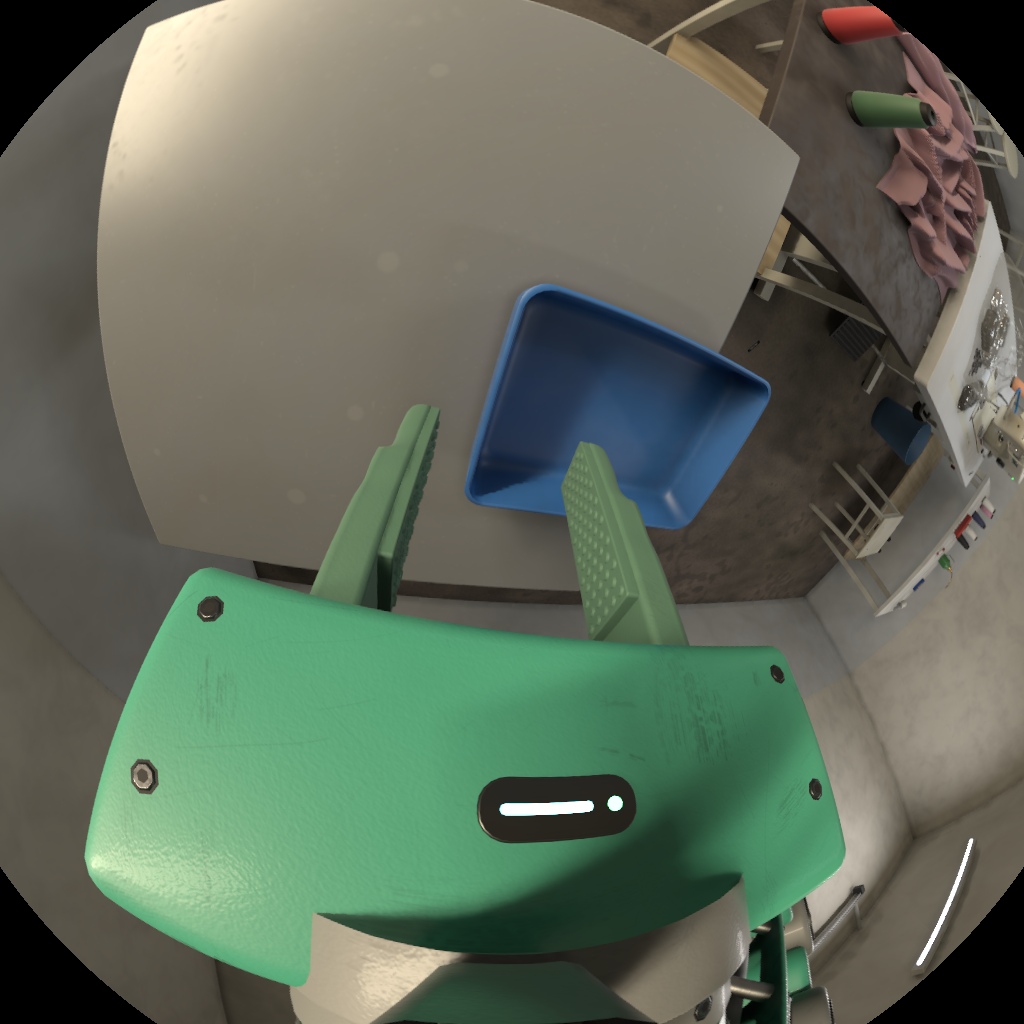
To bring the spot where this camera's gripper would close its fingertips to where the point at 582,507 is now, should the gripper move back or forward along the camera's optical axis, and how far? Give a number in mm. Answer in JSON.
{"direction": "back", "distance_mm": 26}

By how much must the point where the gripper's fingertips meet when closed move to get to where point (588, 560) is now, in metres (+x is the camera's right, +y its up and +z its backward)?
(0.025, -0.043, 0.038)

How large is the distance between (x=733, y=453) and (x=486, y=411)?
0.157 metres

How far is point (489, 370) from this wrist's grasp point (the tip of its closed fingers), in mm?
65

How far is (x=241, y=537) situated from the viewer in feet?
0.770

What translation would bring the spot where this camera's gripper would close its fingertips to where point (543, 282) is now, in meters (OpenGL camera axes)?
(0.018, 0.083, -0.016)

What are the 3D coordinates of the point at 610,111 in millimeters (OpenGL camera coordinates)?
(46, 186, -98)

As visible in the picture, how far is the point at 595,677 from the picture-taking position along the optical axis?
0.156ft

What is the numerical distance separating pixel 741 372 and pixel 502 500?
0.155 meters

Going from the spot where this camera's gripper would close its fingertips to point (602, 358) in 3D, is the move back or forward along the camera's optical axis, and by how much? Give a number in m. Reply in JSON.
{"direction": "forward", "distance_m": 0.045}

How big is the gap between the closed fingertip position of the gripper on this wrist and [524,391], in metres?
0.065

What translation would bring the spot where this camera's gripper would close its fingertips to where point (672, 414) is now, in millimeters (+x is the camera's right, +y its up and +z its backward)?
(105, 33, -76)

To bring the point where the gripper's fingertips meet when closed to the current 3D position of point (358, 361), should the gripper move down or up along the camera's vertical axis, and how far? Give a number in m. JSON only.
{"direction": "up", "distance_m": 0.049}

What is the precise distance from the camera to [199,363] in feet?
0.484

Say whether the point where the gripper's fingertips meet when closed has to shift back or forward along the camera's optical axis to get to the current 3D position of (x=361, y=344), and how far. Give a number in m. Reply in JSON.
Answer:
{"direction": "forward", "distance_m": 0.023}

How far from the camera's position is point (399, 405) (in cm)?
19.3

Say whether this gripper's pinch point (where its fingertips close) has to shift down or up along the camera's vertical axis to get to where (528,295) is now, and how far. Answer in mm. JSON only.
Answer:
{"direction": "up", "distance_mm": 58}

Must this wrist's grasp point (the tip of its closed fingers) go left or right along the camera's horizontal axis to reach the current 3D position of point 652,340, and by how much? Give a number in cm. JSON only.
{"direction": "right", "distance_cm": 8.0}

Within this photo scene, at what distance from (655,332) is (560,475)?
0.348ft

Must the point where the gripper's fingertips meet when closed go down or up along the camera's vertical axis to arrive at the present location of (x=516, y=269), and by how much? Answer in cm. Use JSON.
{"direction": "up", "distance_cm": 8.7}
